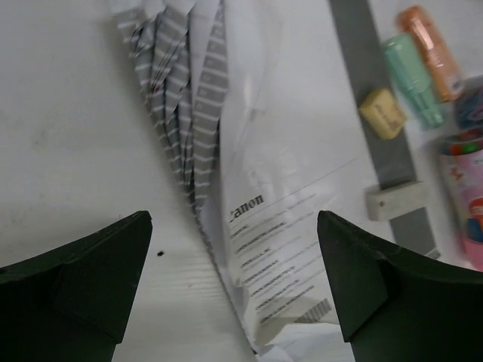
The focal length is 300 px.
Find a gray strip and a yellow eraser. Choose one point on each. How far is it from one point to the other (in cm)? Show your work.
Gray strip: at (359, 41), depth ≈ 23.2 cm
Yellow eraser: at (381, 111), depth ≈ 22.0 cm
Offset across the image ≈ 5.9 cm
Depth offset = 23.2 - 22.0 = 1.2 cm
Total distance = √(offset across the image² + depth offset²) = √(5.9² + 1.2²) = 6.0 cm
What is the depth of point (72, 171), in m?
0.176
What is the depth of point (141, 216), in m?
0.138
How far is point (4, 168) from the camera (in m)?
0.165
